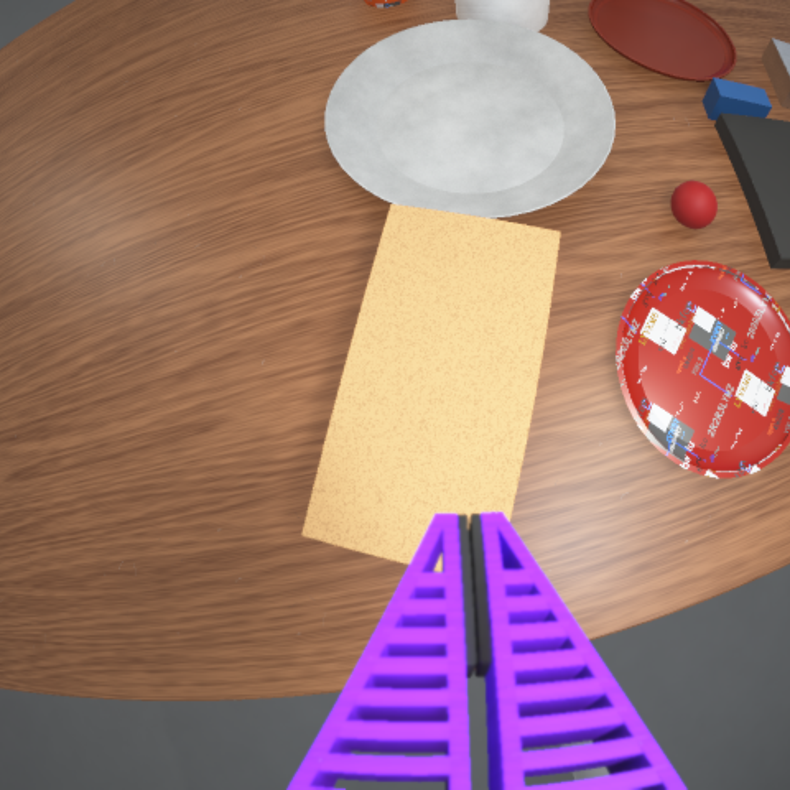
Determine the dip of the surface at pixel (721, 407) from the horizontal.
0 deg

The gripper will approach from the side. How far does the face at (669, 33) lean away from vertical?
90 deg

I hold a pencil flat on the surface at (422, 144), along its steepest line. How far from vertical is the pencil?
90 deg

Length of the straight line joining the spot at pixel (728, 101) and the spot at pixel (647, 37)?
14.2 centimetres

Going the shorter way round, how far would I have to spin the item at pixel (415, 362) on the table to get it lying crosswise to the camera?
76 deg

